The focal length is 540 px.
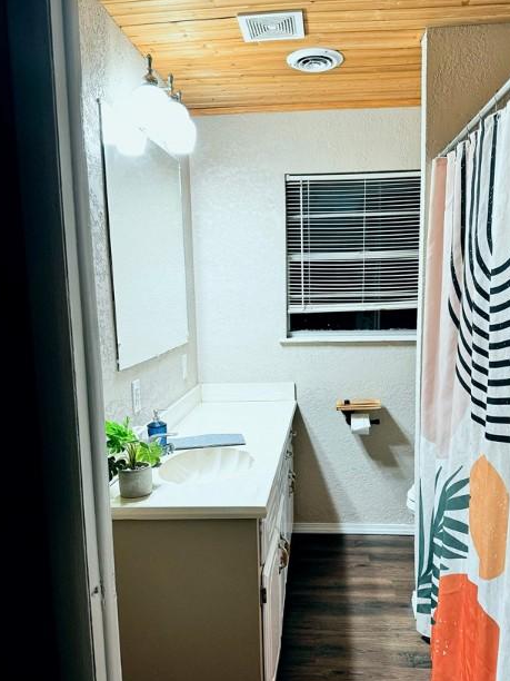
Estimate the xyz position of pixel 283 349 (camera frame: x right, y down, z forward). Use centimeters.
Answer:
(17, 6, 314)

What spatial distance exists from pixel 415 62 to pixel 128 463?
2066mm

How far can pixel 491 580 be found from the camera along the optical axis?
1.38m

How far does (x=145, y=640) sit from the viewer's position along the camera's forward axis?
1.62 metres

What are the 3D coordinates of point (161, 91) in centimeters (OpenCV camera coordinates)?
(-34, -92, 208)

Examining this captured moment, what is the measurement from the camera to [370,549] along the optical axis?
2.97 metres

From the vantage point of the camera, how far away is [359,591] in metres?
2.55

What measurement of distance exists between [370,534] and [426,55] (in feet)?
8.06

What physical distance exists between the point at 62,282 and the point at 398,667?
202 cm

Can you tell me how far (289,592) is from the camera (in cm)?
256

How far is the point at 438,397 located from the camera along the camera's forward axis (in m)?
2.00

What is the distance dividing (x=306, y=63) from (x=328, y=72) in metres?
0.18

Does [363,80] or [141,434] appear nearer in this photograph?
[141,434]

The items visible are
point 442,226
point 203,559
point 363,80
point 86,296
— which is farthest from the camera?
point 363,80

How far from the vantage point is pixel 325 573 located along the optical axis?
273 cm

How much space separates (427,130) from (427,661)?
83.2 inches

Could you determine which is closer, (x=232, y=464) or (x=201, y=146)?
(x=232, y=464)

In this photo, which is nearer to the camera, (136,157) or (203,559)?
(203,559)

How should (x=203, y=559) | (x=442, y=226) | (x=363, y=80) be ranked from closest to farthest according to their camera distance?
1. (x=203, y=559)
2. (x=442, y=226)
3. (x=363, y=80)

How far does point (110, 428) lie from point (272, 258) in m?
1.76

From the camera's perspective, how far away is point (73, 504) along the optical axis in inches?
29.0

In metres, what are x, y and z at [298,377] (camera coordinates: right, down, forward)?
(0.25, 0.22, 3.15)

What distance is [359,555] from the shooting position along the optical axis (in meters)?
2.90
